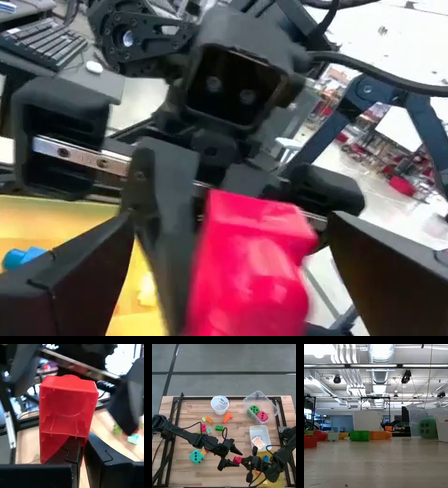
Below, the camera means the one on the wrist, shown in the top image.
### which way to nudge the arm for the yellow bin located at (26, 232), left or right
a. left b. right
a. left

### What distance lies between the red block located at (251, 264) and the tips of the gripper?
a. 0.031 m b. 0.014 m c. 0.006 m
a. 0.031 m

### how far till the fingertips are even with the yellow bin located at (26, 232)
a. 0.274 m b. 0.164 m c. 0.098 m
a. 0.274 m

